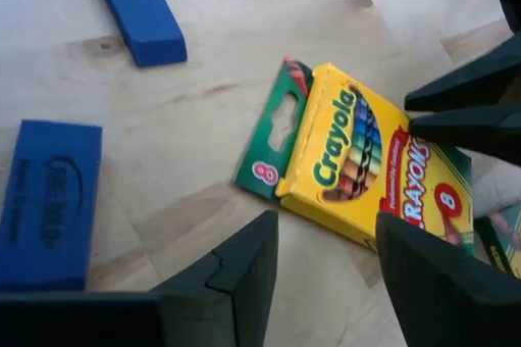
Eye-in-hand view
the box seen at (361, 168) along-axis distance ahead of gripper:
3.5 centimeters
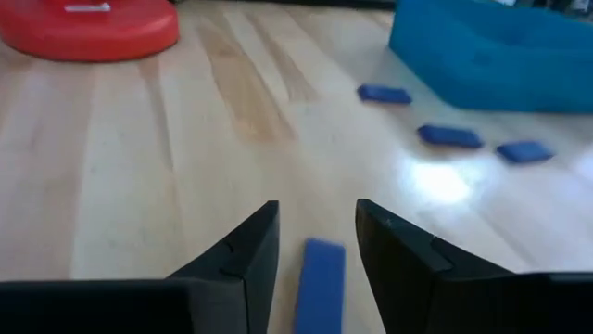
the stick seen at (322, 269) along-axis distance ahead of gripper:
2.0 centimeters
